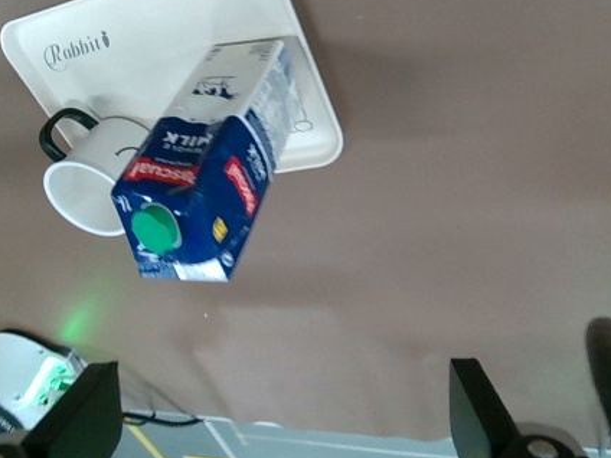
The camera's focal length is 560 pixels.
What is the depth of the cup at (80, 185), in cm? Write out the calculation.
Actual size ≈ 10.9 cm
Endpoints: (71, 222), (97, 118)
Size in the image = √((97 − 71)² + (222 − 118)²) = 107 px
Depth = focal length × actual size ÷ size in the image = 560 × 10.9 ÷ 107 = 57.0 cm
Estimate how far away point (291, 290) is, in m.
0.709
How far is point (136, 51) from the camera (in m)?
0.527
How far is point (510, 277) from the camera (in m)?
0.606
